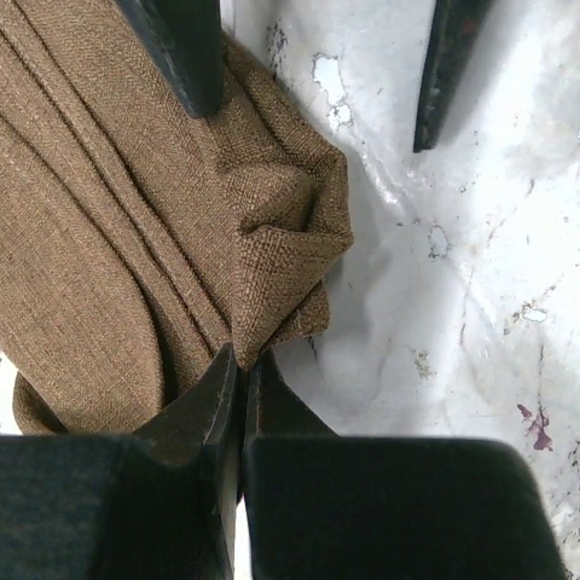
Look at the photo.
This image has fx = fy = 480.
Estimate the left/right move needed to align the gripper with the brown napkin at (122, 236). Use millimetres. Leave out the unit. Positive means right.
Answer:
-42
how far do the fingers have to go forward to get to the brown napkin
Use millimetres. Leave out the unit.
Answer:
34
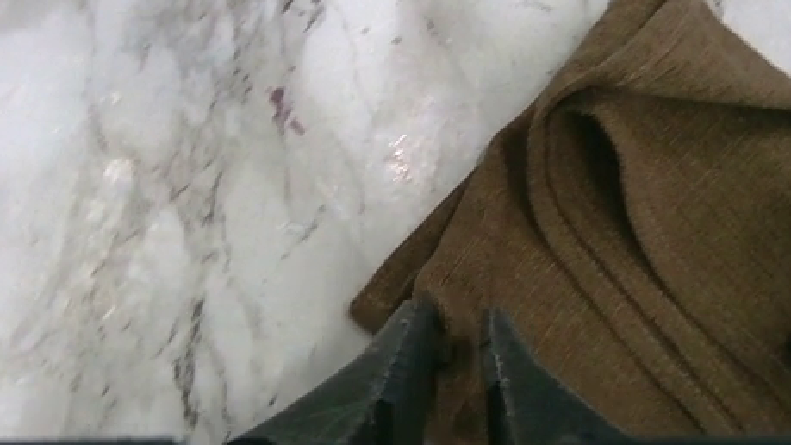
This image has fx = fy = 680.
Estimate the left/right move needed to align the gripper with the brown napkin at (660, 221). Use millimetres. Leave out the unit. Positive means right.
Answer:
59
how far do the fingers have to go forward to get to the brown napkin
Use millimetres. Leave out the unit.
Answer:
50
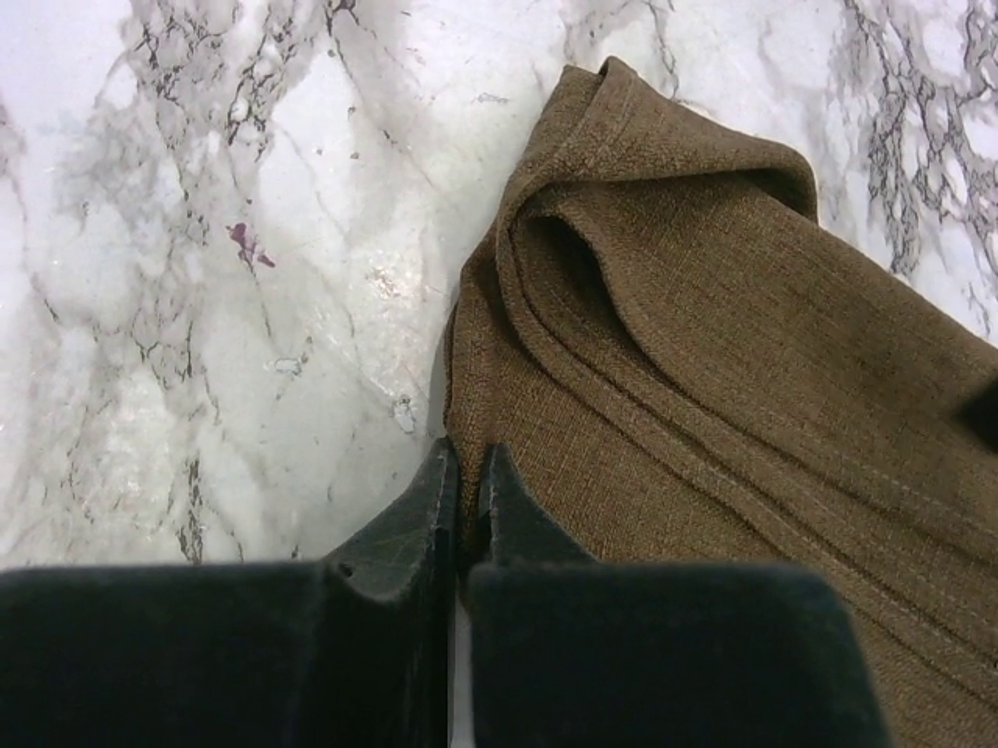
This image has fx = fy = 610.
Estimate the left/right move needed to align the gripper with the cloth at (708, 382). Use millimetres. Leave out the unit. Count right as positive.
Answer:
62
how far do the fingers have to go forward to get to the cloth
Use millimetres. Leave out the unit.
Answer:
25
